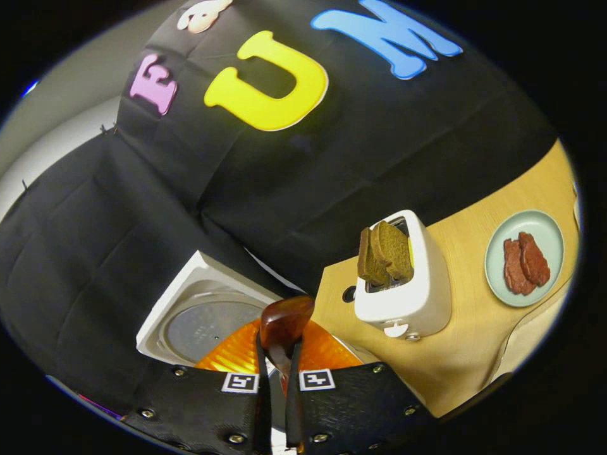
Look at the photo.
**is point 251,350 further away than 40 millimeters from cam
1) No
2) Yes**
2

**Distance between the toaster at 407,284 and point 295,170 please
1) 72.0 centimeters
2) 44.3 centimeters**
2

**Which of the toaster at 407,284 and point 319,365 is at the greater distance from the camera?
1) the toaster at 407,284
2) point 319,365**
1

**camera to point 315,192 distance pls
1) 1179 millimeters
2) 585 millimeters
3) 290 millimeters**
2

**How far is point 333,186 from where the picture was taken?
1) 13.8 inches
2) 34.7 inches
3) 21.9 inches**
3

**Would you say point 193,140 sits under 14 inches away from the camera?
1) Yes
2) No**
2

